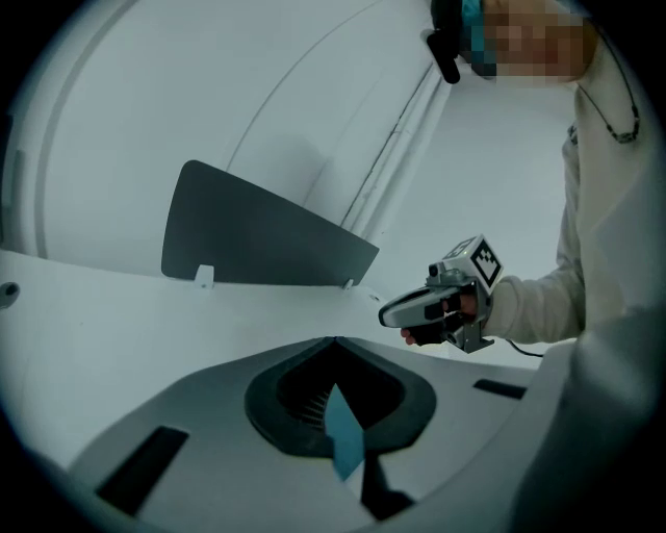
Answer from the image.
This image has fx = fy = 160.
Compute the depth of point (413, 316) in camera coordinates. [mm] About 172 millimeters.
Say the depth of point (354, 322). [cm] It's roughly 56 centimeters from the lens.
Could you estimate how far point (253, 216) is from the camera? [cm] The depth is 33 centimeters.
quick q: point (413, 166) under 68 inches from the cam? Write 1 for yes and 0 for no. 1
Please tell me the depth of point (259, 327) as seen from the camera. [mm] Maybe 322 millimeters.
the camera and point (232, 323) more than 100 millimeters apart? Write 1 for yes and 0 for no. 1
